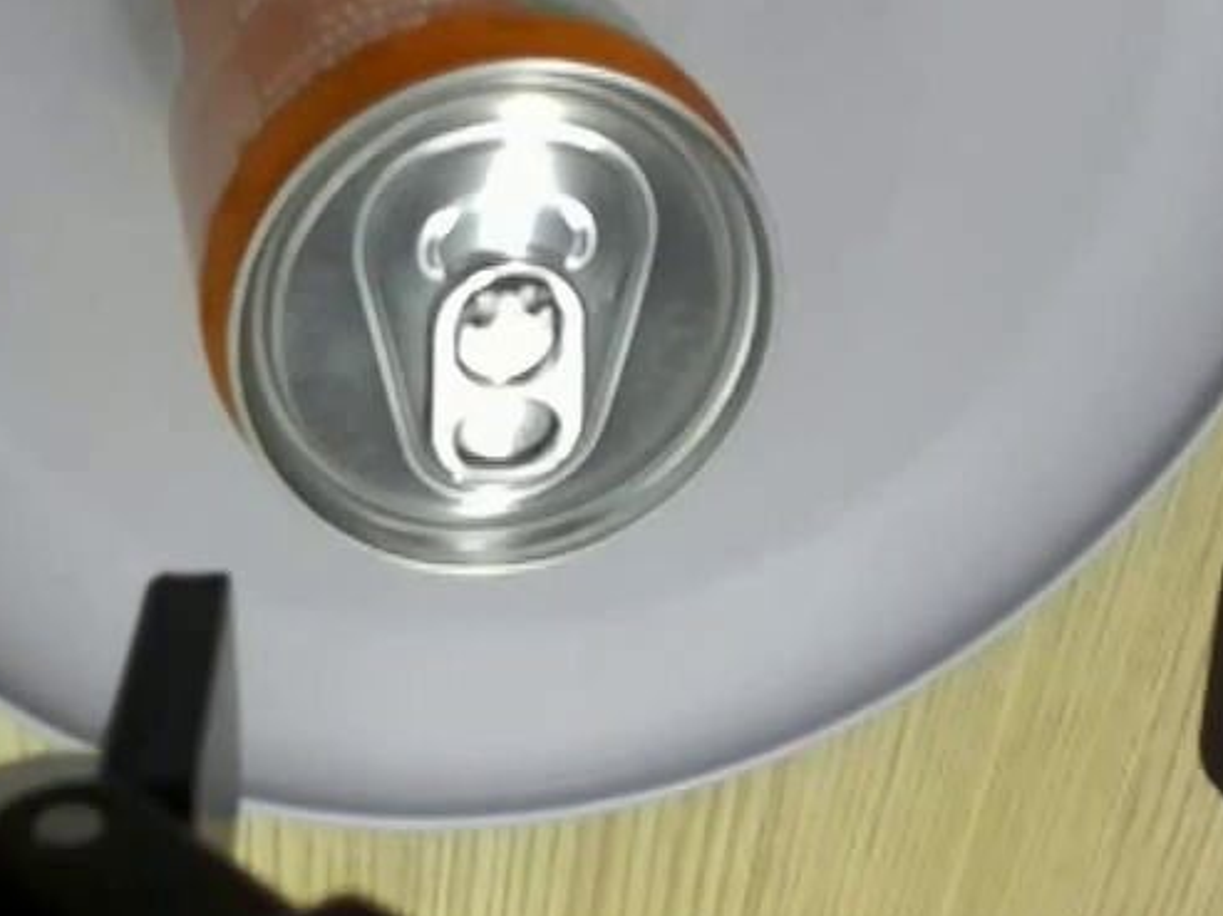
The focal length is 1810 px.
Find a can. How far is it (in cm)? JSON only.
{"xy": [472, 207], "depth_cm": 16.7}
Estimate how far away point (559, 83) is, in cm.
16.3
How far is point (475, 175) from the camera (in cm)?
16.6
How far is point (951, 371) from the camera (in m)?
0.32
